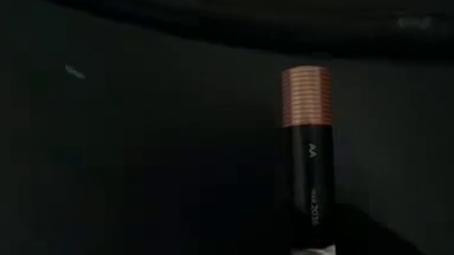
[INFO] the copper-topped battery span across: 13 mm.
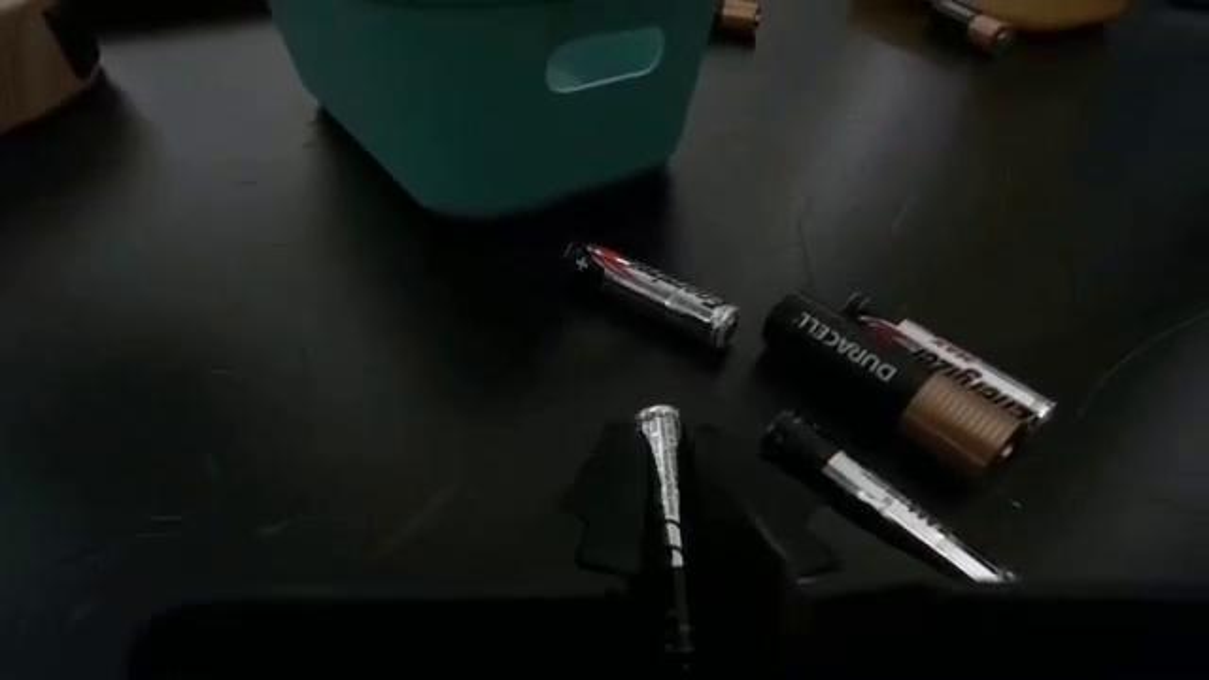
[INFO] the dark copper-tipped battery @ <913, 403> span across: 13 mm.
